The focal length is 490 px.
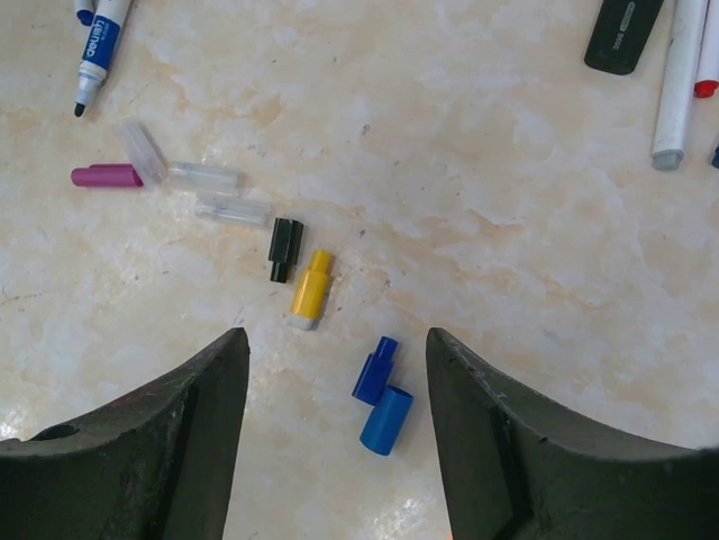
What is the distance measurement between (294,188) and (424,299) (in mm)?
92

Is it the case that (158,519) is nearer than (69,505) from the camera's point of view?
No

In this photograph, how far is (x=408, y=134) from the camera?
258 mm

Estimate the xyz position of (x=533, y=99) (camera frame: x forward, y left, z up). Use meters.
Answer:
(0.250, -0.089, 0.087)

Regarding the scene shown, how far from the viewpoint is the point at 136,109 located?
285 mm

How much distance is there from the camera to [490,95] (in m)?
0.253

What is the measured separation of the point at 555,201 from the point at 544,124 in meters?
0.040

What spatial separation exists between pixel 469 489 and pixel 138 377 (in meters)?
0.224

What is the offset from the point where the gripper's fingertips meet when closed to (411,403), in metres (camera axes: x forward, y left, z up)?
(0.096, -0.033, -0.045)

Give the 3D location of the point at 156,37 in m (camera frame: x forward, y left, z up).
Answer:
(0.288, 0.122, 0.139)

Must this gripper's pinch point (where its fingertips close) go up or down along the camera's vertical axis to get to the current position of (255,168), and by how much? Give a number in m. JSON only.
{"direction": "up", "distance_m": 0.078}

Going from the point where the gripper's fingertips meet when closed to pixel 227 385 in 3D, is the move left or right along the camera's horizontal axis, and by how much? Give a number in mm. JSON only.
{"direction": "left", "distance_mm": 26}

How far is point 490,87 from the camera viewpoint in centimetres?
25.4

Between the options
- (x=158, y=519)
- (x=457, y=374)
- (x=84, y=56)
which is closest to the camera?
(x=158, y=519)

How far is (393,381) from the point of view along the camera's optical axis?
0.813 ft

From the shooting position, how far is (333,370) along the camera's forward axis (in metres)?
0.253

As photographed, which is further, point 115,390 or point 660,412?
point 115,390

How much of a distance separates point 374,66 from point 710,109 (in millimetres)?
167

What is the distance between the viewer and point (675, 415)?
22.6 cm

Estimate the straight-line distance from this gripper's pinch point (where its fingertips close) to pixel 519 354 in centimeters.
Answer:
12.6

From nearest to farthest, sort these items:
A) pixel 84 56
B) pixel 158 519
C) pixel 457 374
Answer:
pixel 158 519, pixel 457 374, pixel 84 56

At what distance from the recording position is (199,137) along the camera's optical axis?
0.277 m

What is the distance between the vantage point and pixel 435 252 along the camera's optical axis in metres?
0.251

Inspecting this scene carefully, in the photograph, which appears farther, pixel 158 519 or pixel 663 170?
pixel 663 170

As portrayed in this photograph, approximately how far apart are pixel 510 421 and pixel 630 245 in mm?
192

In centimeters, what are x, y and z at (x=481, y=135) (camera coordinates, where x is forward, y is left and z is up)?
(25.2, -6.3, 6.9)

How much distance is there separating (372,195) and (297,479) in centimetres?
15.4
